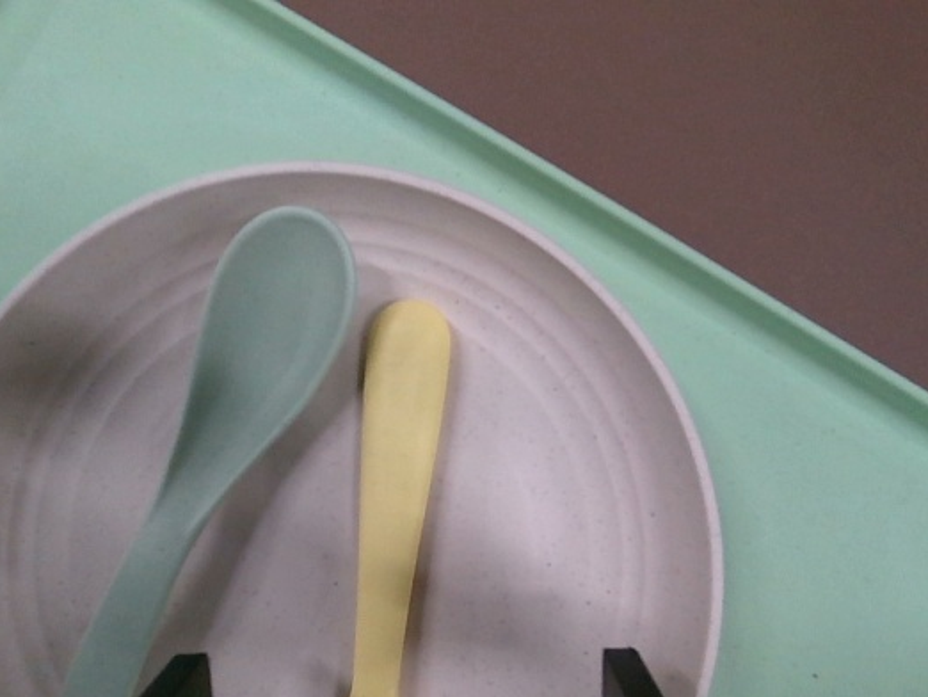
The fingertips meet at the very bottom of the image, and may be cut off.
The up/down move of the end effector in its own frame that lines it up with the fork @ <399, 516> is 3.5 cm up.
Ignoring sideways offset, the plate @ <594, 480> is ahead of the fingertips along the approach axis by 2.6 cm.
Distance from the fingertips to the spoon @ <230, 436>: 7.5 cm.
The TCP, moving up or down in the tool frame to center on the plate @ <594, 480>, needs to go 4.3 cm up.
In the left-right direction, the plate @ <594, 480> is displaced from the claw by 4.8 cm right.
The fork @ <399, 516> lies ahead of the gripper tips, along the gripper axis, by 2.2 cm.
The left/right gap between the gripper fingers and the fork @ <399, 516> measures 0.4 cm left.
